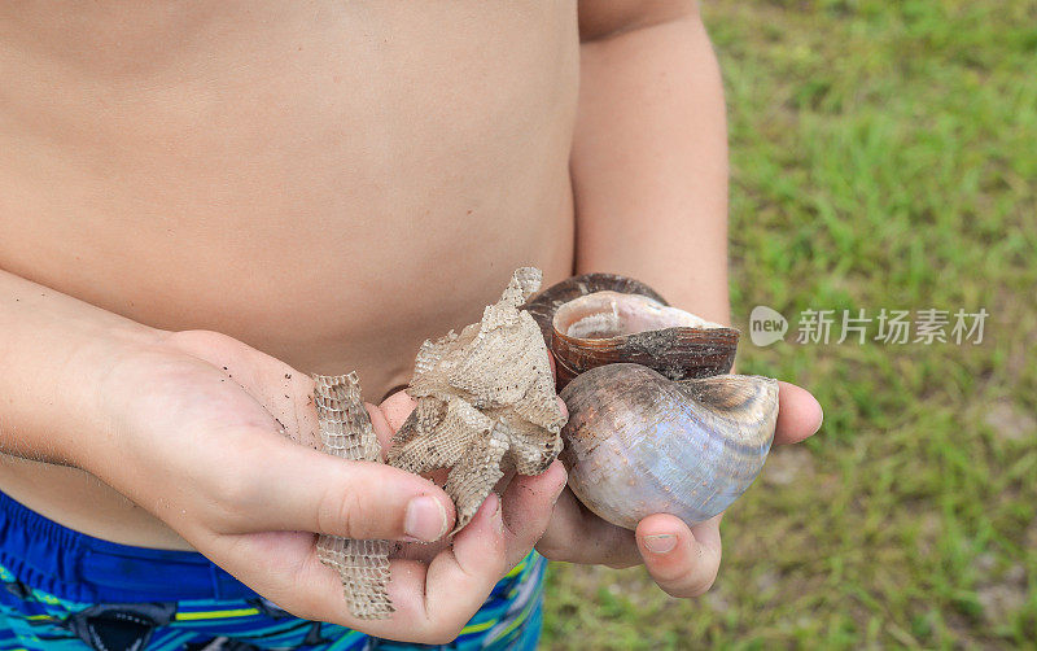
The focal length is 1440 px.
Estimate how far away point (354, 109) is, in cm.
40.2
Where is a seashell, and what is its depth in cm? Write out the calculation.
Position in the image: (665, 441)
Opposite edges: (564, 449), (771, 433)
Span in pixels = √((771 - 564)² + (449 - 433)²) = 208 px
Real span ≈ 6.0 cm
Distance from the camera = focal length · real span / span in pixels = 1440 · 6.0 / 208 = 41.5 cm
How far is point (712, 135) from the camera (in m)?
0.53
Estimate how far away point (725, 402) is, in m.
0.43
